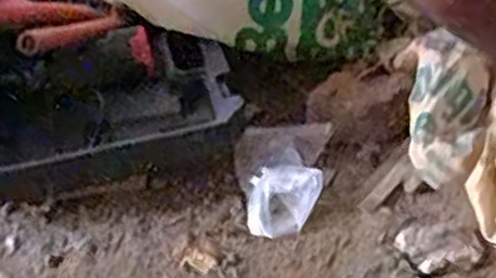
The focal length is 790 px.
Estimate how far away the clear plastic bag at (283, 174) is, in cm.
60.3
